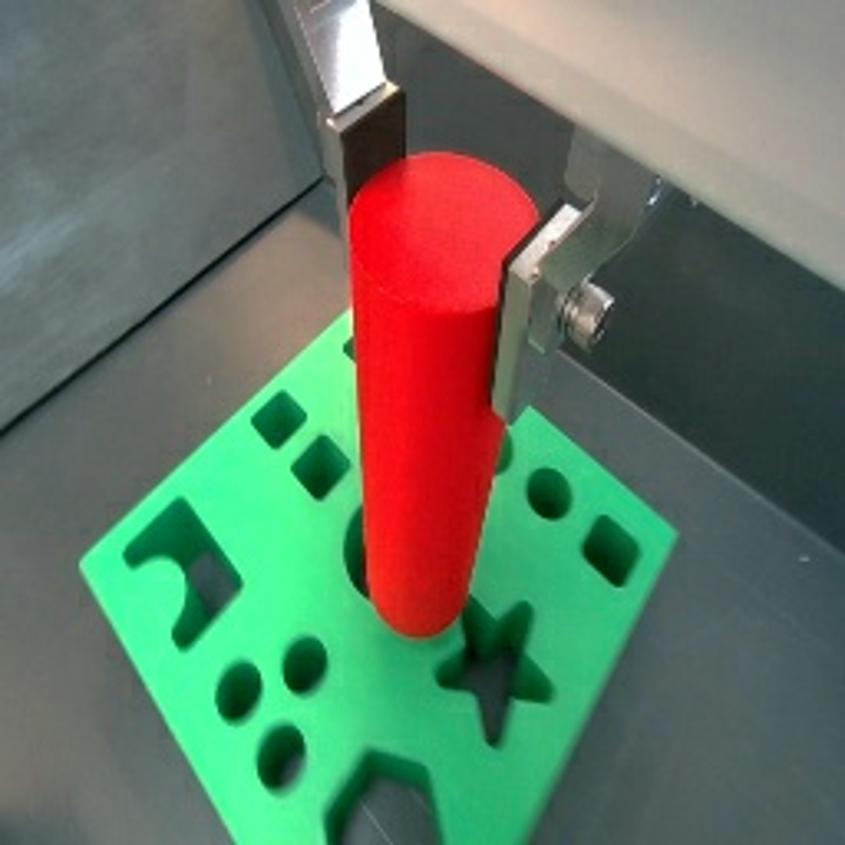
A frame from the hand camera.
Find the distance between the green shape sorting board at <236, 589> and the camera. 31.2 centimetres.
